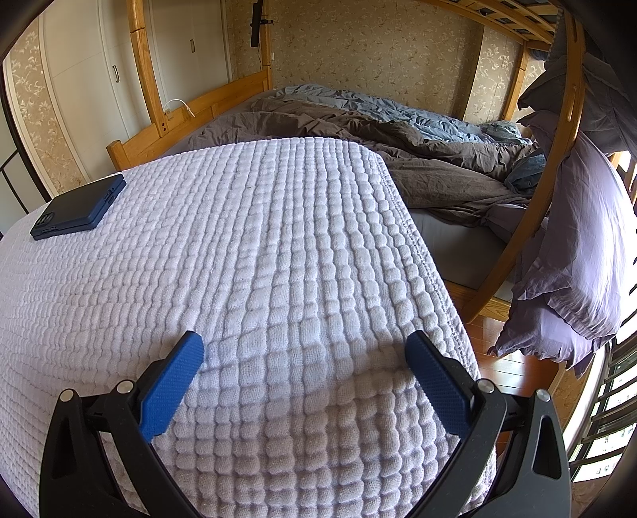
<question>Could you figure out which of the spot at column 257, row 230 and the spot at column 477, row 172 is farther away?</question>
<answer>The spot at column 477, row 172.</answer>
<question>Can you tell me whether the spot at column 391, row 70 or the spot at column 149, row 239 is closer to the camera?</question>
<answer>The spot at column 149, row 239.</answer>
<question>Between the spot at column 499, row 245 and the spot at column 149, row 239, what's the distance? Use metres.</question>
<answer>0.951 meters.</answer>
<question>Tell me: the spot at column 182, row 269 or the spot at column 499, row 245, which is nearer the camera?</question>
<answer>The spot at column 182, row 269.</answer>
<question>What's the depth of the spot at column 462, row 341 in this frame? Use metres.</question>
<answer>0.106 meters.</answer>
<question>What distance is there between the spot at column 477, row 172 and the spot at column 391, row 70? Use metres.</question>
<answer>1.368 meters.</answer>
